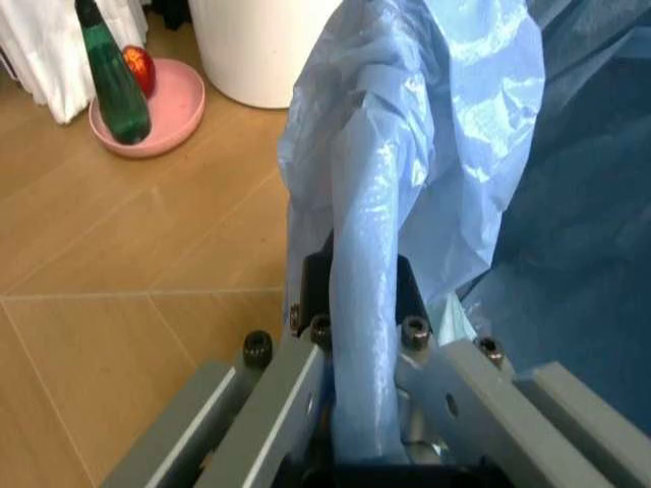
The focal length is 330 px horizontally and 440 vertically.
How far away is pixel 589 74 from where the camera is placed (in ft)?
0.517

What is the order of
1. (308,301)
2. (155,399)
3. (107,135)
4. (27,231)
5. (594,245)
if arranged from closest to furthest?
(308,301)
(594,245)
(155,399)
(27,231)
(107,135)

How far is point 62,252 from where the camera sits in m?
0.503

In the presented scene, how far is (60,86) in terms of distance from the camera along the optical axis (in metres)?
0.587

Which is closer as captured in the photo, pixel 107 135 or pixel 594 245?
pixel 594 245

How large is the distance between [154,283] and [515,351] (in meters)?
0.464

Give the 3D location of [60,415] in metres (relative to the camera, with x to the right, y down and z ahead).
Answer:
(-0.322, 0.156, 0.402)

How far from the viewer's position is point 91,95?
2.049 ft

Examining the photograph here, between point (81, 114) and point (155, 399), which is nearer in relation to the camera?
point (155, 399)

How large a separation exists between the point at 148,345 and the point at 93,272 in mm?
135

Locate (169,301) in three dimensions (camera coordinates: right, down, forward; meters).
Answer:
(-0.221, 0.060, 0.475)

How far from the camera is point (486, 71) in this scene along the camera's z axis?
118 mm

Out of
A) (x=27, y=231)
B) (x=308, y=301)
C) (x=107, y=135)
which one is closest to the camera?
(x=308, y=301)

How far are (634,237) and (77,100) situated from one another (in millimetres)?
792

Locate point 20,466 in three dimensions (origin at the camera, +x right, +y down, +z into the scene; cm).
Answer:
(-34.6, 19.0, 37.6)

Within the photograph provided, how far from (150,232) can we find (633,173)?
0.567 metres

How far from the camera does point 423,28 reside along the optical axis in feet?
0.363

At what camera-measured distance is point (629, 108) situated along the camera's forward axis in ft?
0.519

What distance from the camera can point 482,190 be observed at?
13.0 centimetres

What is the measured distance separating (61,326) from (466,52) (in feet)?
1.799

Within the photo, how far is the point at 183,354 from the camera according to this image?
44.2 cm

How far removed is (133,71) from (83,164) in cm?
15.4

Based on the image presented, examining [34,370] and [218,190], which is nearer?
[34,370]
